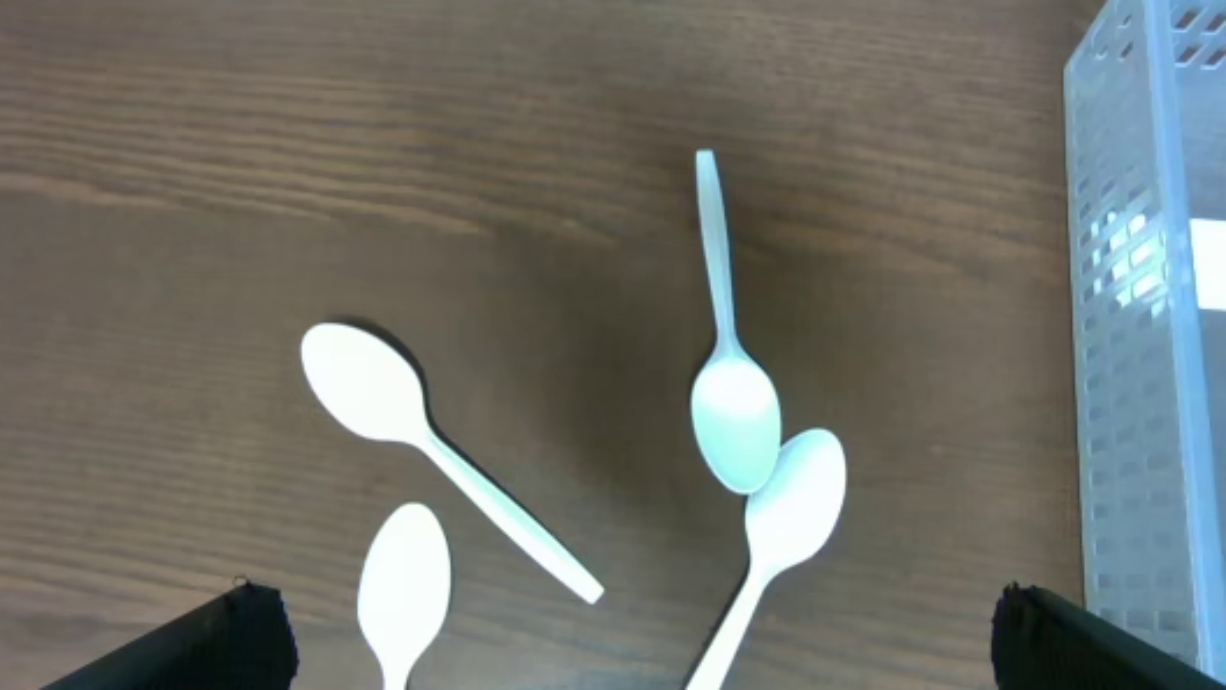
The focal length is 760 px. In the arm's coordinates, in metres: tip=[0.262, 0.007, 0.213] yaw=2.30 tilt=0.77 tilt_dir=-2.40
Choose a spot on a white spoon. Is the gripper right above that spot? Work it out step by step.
White spoon: at (732, 398)
Going straight down, the gripper lands at: (634, 614)
Error right in the picture ≈ 0.040 m
Error up in the picture ≈ 0.087 m
Picture right, in the arm's axes = (cos(yaw), sin(yaw)) = (cos(2.30), sin(2.30)) = (-0.666, 0.746)
Picture up, in the arm's axes = (-sin(yaw), cos(yaw)) = (-0.746, -0.666)
Move = error right × picture right + error up × picture up = 0.040 × (-0.666, 0.746) + 0.087 × (-0.746, -0.666) = (-0.092, -0.028) m
New position = tip + move = (0.262, 0.007) + (-0.092, -0.028) = (0.170, -0.021) m
Distance to move = √((-0.092)² + (-0.028)²) = 0.096 m
Lined up (within 0.02 m)? 0.096 ≥ 0.02, so no
